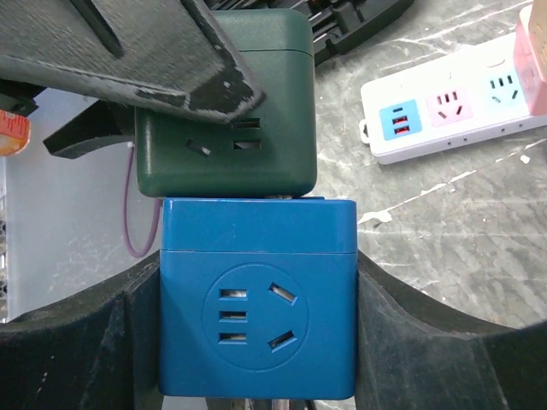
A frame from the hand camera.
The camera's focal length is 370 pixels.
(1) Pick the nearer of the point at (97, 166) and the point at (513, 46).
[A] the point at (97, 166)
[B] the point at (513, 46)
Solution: B
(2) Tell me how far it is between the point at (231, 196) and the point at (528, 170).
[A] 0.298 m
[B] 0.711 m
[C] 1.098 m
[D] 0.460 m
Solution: A
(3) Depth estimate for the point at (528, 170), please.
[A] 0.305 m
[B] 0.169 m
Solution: A
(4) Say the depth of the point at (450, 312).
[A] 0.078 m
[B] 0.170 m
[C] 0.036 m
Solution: A
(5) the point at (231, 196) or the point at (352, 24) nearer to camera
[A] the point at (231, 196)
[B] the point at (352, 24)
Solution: A
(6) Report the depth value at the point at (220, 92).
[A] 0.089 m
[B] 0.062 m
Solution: A
